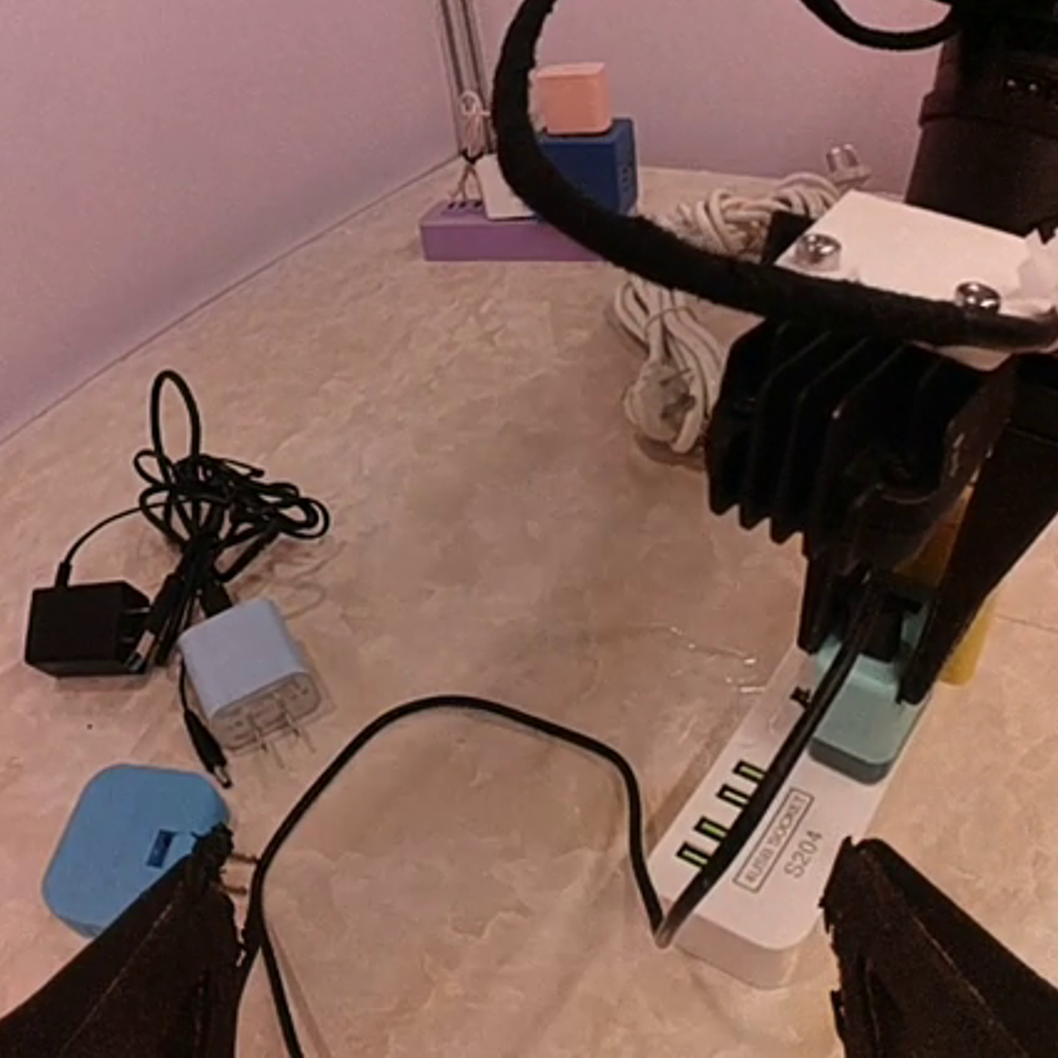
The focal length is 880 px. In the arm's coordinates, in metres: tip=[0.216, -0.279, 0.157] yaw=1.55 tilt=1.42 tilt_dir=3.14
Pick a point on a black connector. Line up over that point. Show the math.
Black connector: at (83, 633)
Spot straight below the gripper: below the picture
Gap right in the picture ≈ -0.201 m
Gap up in the picture ≈ 0.183 m
Picture right, in the arm's axes = (cos(yaw), sin(yaw)) = (cos(1.55), sin(1.55)) = (0.021, 1.000)
Picture up, in the arm's axes = (-sin(yaw), cos(yaw)) = (-1.000, 0.021)
Move = gap right * picture right + gap up * picture up = -0.201 * (0.021, 1.000) + 0.183 * (-1.000, 0.021) = (-0.187, -0.197) m
Target = tip + move = (0.216, -0.279) + (-0.187, -0.197) = (0.029, -0.476) m
Distance to move = sqrt((-0.187)^2 + (-0.197)^2) = 0.272 m
Lined up already (within 0.02 m)? 0.272 >= 0.02, so no
